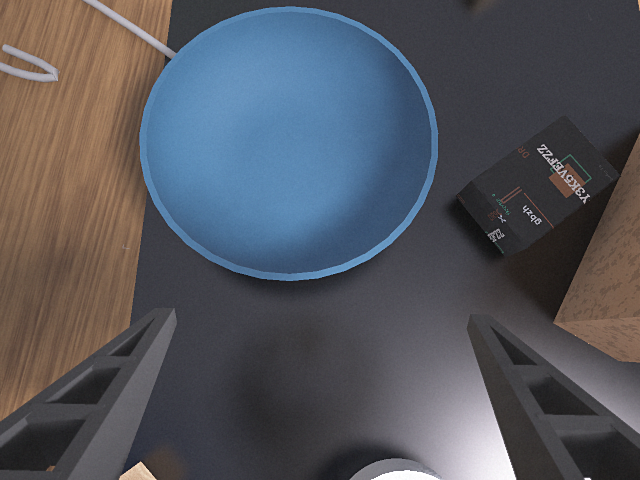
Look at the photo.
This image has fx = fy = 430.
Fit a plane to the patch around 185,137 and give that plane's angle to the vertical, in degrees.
44
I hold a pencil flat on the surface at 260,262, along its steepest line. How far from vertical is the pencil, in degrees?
34
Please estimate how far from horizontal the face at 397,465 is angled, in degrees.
90
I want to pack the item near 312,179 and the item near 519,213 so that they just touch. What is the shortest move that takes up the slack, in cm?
2.3
